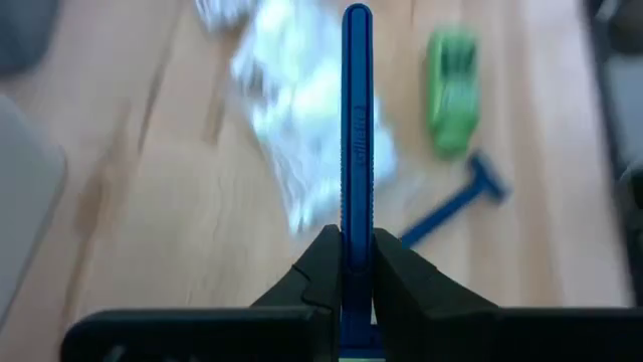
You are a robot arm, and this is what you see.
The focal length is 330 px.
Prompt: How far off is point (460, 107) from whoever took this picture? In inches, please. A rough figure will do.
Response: 9 in

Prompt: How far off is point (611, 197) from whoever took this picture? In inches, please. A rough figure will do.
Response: 11 in

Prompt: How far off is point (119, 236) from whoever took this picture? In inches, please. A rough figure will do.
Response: 7 in

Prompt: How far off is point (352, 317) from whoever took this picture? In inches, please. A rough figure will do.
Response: 4 in

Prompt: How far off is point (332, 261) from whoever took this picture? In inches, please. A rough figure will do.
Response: 3 in

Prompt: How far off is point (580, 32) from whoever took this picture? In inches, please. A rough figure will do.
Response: 12 in

